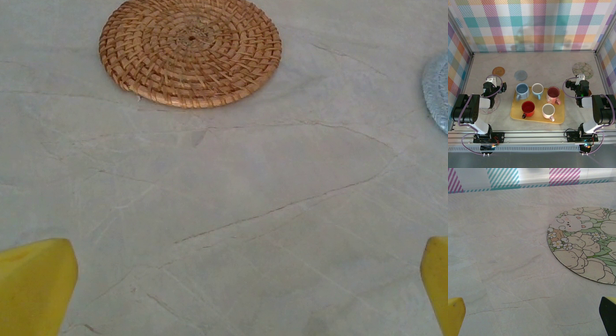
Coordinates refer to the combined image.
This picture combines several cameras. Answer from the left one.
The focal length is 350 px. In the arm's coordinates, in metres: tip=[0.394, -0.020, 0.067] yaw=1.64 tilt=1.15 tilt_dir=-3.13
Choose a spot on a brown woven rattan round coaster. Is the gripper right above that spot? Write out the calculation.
Brown woven rattan round coaster: pixel (190, 45)
Where the gripper would land: (232, 300)
Offset right in the image ≈ -0.028 m
Offset up in the image ≈ 0.135 m
Image right, in the arm's axes = (cos(yaw), sin(yaw)) = (cos(1.64), sin(1.64)) = (-0.069, 0.998)
Image up, in the arm's axes = (-sin(yaw), cos(yaw)) = (-0.998, -0.069)
Move = offset right × image right + offset up × image up = -0.028 × (-0.069, 0.998) + 0.135 × (-0.998, -0.069) = (-0.133, -0.037) m
Target = tip + move = (0.394, -0.020) + (-0.133, -0.037) = (0.261, -0.057) m
Length of the move = √((-0.133)² + (-0.037)²) = 0.138 m
Lined up (within 0.02 m)? 0.138 ≥ 0.02, so no
